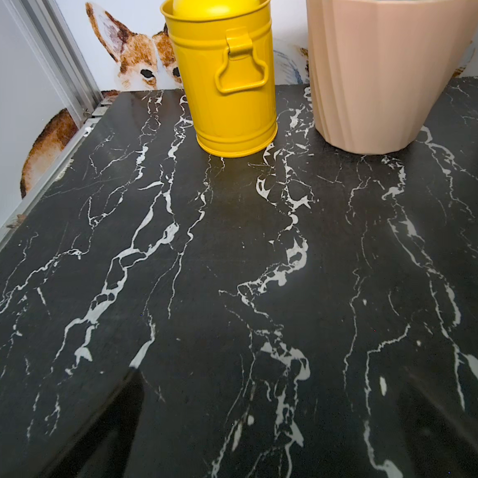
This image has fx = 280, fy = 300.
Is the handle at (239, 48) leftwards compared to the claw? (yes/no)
Yes

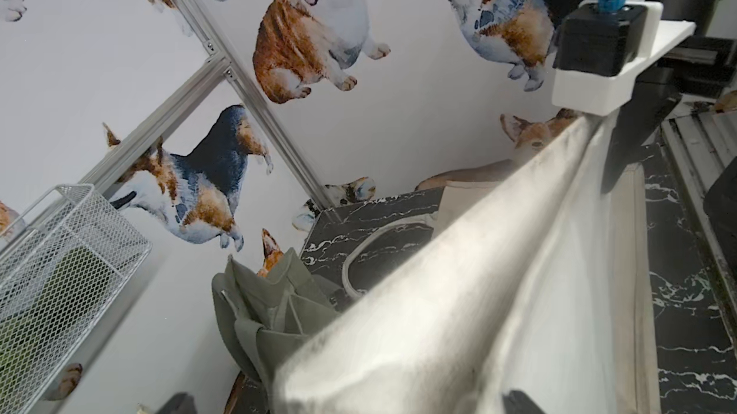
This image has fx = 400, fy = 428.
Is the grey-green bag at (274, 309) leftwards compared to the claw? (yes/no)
Yes

